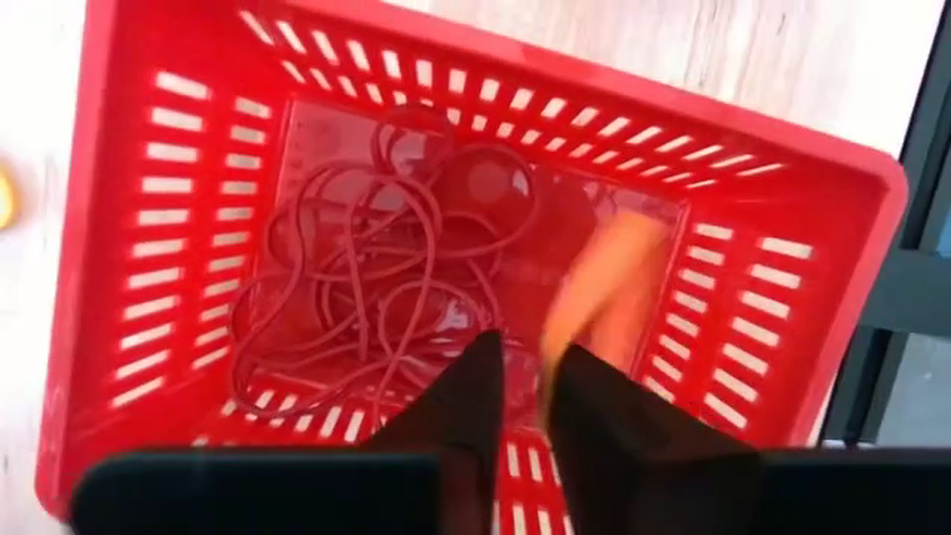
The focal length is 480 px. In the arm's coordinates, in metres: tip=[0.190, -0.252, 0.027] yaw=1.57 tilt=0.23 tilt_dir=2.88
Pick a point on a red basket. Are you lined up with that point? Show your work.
Red basket: pixel (788, 195)
Going straight down, the gripper lands at: (505, 319)
Error right in the image ≈ 0.060 m
Error up in the image ≈ 0.036 m
Image right, in the arm's axes = (cos(yaw), sin(yaw)) = (cos(1.57), sin(1.57)) = (0.001, 1.000)
Image up, in the arm's axes = (-sin(yaw), cos(yaw)) = (-1.000, 0.001)
Move = error right × image right + error up × image up = 0.060 × (0.001, 1.000) + 0.036 × (-1.000, 0.001) = (-0.036, 0.060) m
Target = tip + move = (0.190, -0.252) + (-0.036, 0.060) = (0.154, -0.192) m
Distance to move = √((-0.036)² + 0.060²) = 0.070 m
Lined up (within 0.02 m)? 0.070 ≥ 0.02, so no
